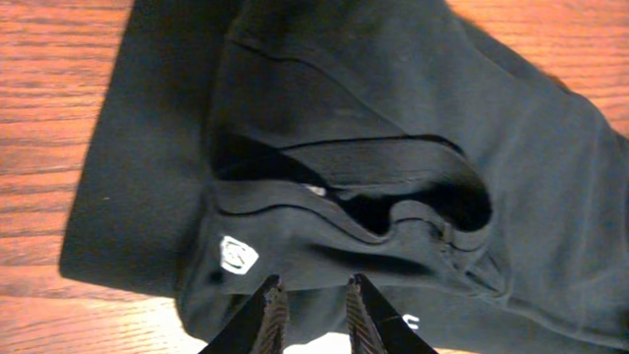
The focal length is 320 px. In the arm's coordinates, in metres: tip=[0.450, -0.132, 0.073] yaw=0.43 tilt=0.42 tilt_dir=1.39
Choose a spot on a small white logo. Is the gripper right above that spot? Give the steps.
Small white logo: at (239, 256)
Going straight down, the gripper lands at: (286, 238)
Offset right in the picture ≈ -0.021 m
Offset up in the picture ≈ -0.006 m
Picture right, in the arm's axes = (cos(yaw), sin(yaw)) = (cos(0.43), sin(0.43)) = (0.909, 0.417)
Picture up, in the arm's axes = (-sin(yaw), cos(yaw)) = (-0.417, 0.909)
Move = offset right × picture right + offset up × picture up = -0.021 × (0.909, 0.417) + (-0.006) × (-0.417, 0.909) = (-0.017, -0.014) m
New position = tip + move = (0.450, -0.132) + (-0.017, -0.014) = (0.433, -0.146) m
Length of the move = √((-0.017)² + (-0.014)²) = 0.022 m
Lined up (within 0.02 m)? 0.022 ≥ 0.02, so no
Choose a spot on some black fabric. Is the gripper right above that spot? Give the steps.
Black fabric: at (366, 101)
Going straight down, the gripper lands at: (286, 238)
Offset right in the picture ≈ 0.044 m
Offset up in the picture ≈ 0.065 m
Picture right, in the arm's axes = (cos(yaw), sin(yaw)) = (cos(0.43), sin(0.43)) = (0.909, 0.417)
Picture up, in the arm's axes = (-sin(yaw), cos(yaw)) = (-0.417, 0.909)
Move = offset right × picture right + offset up × picture up = 0.044 × (0.909, 0.417) + 0.065 × (-0.417, 0.909) = (0.013, 0.077) m
New position = tip + move = (0.450, -0.132) + (0.013, 0.077) = (0.463, -0.055) m
Length of the move = √(0.013² + 0.077²) = 0.078 m
Lined up (within 0.02 m)? 0.078 ≥ 0.02, so no
